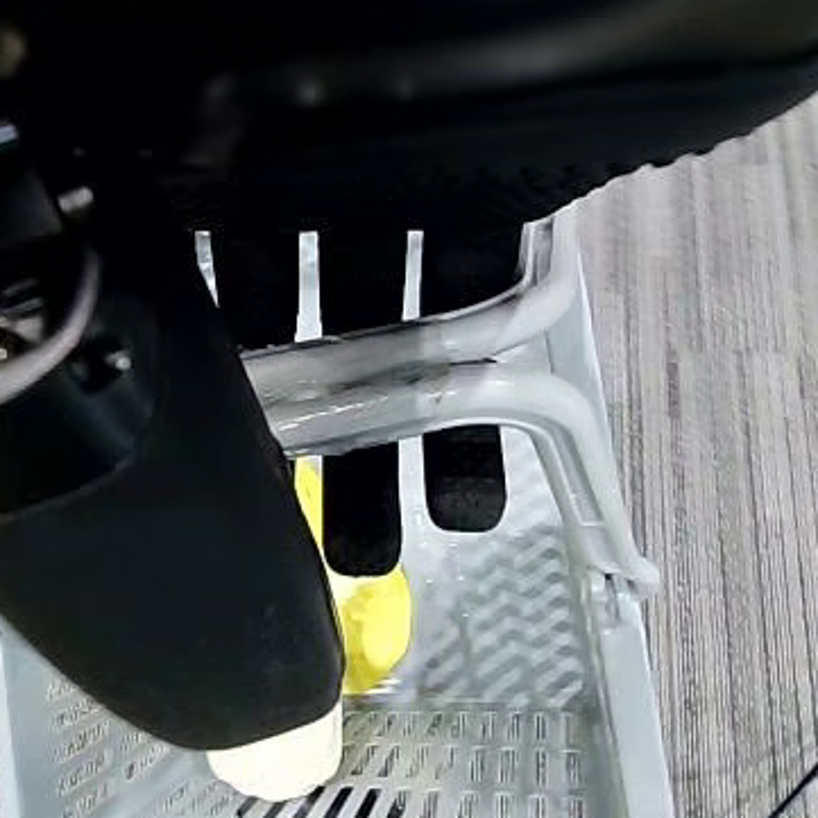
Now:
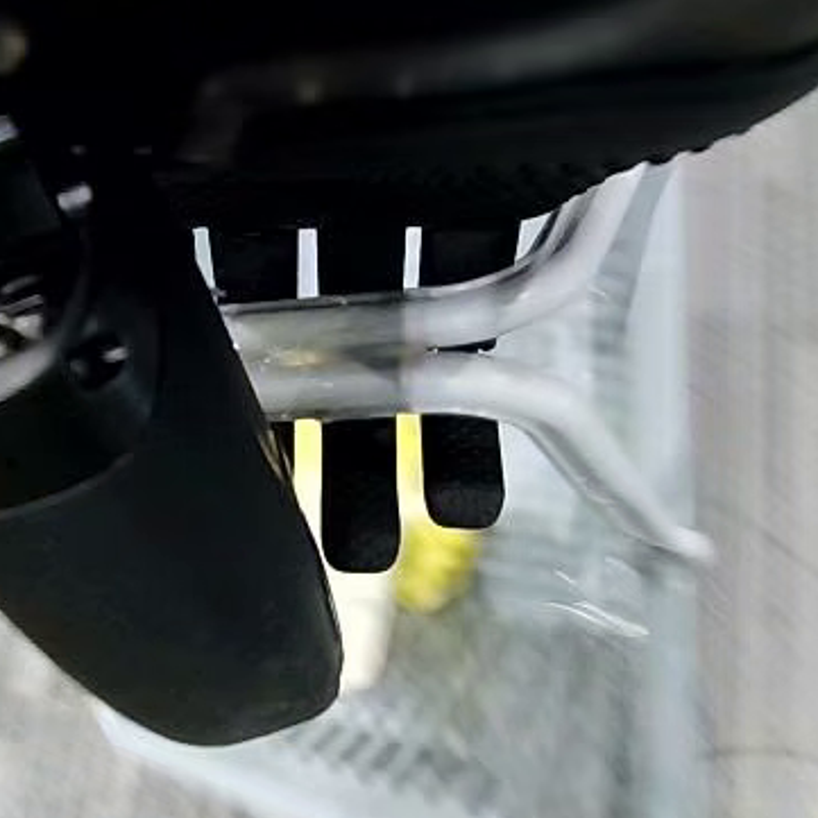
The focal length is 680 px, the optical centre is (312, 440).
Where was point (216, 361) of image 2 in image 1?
on the gripper
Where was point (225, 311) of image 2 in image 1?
moved
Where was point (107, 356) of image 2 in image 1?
on the gripper
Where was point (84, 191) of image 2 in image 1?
on the gripper
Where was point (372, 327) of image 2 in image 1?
moved
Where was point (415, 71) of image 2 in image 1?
on the gripper
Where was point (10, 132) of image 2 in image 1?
on the gripper
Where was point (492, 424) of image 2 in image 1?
on the gripper
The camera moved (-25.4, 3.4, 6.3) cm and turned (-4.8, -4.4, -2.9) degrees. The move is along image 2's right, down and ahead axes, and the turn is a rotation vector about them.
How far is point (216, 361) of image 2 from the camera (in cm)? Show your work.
In image 1: it moves with the camera, so can't triangulate
Depth by eye ~ 6.8 cm
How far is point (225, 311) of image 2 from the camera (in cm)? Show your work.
In image 1: it moved, so can't triangulate
Depth by eye ~ 10.9 cm
